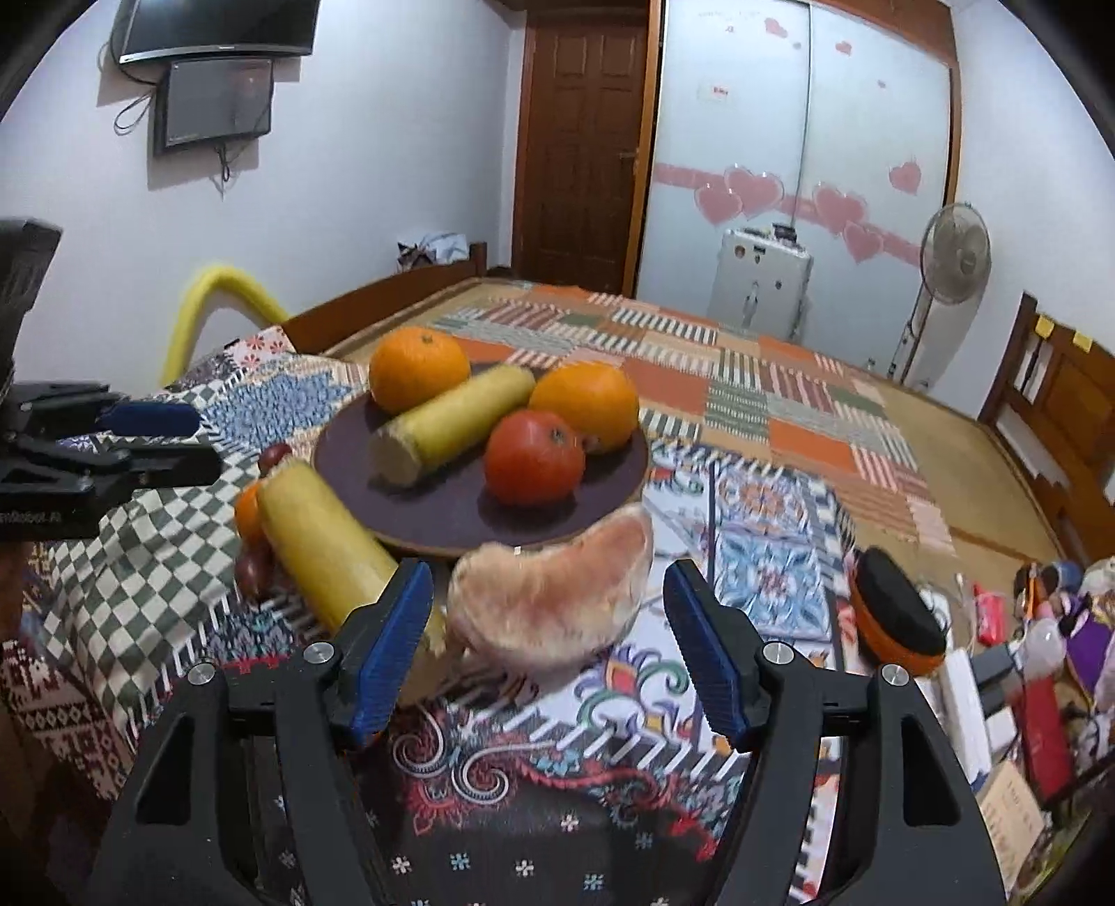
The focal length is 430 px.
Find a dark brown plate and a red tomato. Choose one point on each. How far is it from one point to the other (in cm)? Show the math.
Dark brown plate: pixel (443, 517), depth ≈ 20.6 cm
Red tomato: pixel (532, 457), depth ≈ 18.9 cm
Difference across the image ≈ 5.2 cm
Depth difference = 20.6 − 18.9 = 1.7 cm
Total distance = √(difference across the image² + depth difference²) = √(5.2² + 1.7²) = 5.5 cm
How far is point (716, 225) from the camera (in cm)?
167.5
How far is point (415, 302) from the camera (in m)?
1.09
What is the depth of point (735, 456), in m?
0.29
